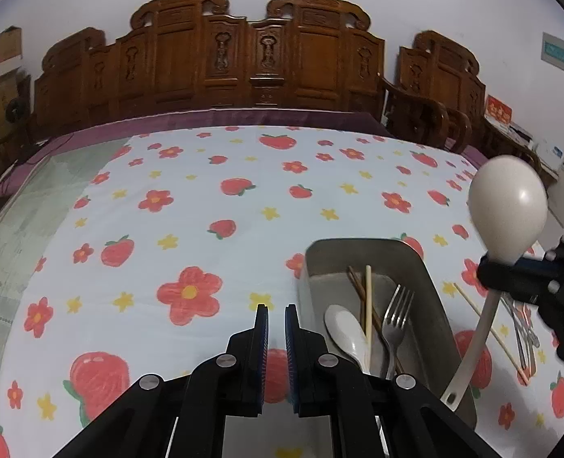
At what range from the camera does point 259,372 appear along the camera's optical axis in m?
0.073

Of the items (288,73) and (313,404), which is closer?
(313,404)

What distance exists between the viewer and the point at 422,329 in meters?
0.204

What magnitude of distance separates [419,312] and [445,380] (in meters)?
0.077

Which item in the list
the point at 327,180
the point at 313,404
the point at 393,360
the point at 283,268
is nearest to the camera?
the point at 313,404

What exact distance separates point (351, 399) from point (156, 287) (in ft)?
0.776

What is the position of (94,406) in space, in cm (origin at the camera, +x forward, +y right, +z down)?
(13.1, -16.8, 15.4)

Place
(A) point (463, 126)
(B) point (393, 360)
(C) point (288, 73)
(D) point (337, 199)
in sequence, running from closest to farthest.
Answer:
(B) point (393, 360) < (D) point (337, 199) < (A) point (463, 126) < (C) point (288, 73)

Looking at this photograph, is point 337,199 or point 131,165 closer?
point 337,199

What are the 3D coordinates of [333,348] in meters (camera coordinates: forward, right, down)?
(0.199, 0.047, 0.104)

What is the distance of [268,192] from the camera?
373 millimetres

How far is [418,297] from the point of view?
0.722 ft

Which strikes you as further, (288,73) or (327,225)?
(288,73)

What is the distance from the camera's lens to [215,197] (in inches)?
13.95

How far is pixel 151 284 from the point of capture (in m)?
0.238

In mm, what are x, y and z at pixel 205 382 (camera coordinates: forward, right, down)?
(63, -23, 46)

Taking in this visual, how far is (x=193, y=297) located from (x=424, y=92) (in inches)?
59.90

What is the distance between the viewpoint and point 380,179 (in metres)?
0.438

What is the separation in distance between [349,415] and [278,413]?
14.6 centimetres

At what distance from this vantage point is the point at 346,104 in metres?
1.132

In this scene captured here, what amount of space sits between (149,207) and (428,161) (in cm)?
63.3

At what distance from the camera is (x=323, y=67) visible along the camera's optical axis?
1040 mm

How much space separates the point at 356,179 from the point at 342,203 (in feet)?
0.285
